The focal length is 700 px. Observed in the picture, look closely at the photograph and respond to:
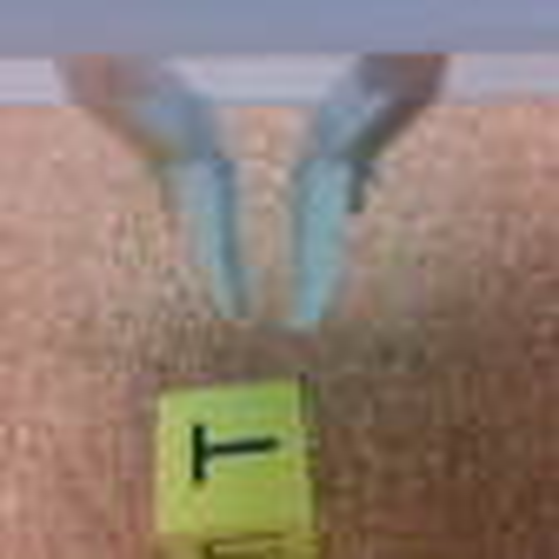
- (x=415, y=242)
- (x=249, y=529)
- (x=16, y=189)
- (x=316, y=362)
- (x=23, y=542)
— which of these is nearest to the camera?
(x=249, y=529)

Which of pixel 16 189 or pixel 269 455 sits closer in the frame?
pixel 269 455

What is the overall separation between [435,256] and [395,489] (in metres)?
0.081

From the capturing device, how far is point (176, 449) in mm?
164

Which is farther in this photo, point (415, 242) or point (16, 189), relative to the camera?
point (16, 189)

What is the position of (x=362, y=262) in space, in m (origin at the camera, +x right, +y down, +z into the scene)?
(0.025, -0.006, 0.233)

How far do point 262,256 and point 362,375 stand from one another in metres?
0.057

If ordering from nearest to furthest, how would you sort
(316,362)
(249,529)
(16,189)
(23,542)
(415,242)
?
1. (249,529)
2. (23,542)
3. (316,362)
4. (415,242)
5. (16,189)

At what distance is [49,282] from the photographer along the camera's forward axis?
239 mm

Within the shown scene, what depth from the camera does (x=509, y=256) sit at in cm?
23.1

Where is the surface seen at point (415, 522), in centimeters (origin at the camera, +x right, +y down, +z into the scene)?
(3.4, 6.3, 18.3)

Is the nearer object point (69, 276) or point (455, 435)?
point (455, 435)

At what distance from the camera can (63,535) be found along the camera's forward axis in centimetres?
18.8

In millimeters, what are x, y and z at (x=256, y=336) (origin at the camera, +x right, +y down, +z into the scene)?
(-9, 18, 220)

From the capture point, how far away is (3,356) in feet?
0.733

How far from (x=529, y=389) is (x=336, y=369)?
5.5 cm

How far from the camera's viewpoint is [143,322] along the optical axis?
0.226 metres

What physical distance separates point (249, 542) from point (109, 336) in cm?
8.9

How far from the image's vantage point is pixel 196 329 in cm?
22.3

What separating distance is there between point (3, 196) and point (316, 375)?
0.141 meters

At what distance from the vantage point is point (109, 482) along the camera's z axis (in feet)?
0.643

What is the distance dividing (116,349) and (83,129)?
4.25 inches

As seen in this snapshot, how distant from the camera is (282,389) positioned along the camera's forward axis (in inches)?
6.69
